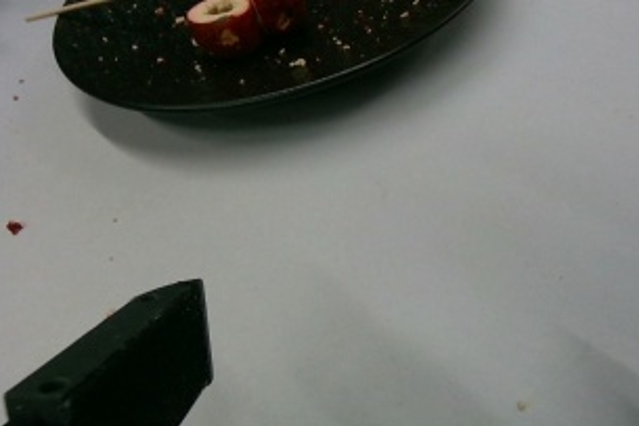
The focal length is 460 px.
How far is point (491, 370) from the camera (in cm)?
11.6
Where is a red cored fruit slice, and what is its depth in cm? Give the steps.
Position in the image: (221, 36)
Edges: (191, 28), (260, 28)
Size in the image = 260 - 191 = 69 px
Real size: about 2.7 cm
Distance = focal length * real size / size in the image = 460 * 2.7 / 69 = 18.0 cm
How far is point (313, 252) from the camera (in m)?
0.145
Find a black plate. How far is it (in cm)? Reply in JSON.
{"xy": [128, 57], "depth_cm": 19.8}
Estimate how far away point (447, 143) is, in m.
0.163
